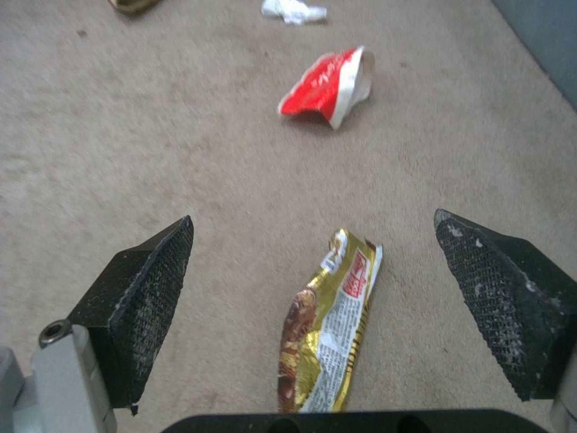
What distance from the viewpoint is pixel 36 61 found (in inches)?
19.04

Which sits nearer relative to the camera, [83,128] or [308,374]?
[308,374]

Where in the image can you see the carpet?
(181, 150)

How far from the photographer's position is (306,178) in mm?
381

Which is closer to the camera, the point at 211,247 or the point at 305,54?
the point at 211,247

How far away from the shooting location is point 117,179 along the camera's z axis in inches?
14.60

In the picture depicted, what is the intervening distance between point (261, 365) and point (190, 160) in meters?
0.226

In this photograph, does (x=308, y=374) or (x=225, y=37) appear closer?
(x=308, y=374)

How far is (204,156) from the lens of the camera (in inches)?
15.57

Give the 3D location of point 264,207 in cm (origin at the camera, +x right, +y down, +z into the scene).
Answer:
(-3.0, -0.9, 35.6)

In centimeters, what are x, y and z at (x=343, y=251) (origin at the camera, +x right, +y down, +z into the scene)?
(5.3, 2.5, 28.6)

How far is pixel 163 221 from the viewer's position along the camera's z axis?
340mm

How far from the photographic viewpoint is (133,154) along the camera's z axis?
0.392 m

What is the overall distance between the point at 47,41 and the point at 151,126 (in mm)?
283

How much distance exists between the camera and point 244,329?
0.934 feet

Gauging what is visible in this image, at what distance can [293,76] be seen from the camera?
1.628 feet

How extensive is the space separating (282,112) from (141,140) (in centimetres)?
19.9

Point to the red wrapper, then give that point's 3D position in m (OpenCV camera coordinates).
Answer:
(327, 87), at (0.052, -0.134, 0.404)

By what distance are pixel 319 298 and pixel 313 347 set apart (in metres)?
0.033
